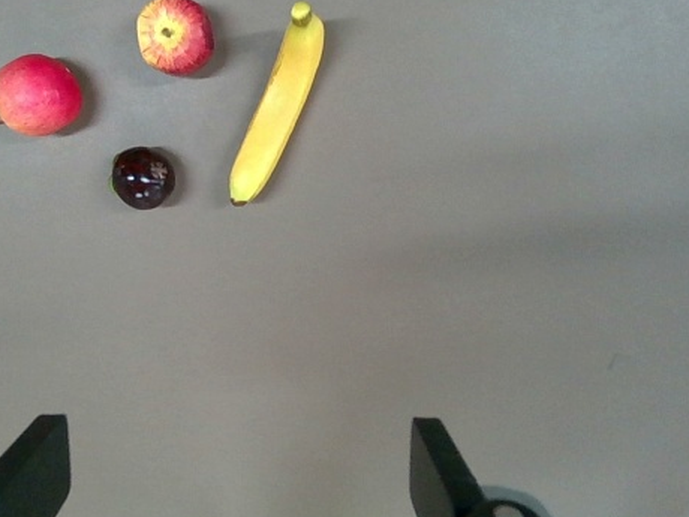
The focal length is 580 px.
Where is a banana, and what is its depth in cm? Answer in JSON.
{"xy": [303, 45], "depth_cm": 51.1}
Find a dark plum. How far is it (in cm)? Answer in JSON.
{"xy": [143, 173], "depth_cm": 54.7}
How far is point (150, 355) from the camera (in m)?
0.635
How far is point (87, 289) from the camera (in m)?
0.624
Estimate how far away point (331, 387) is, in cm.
63.0
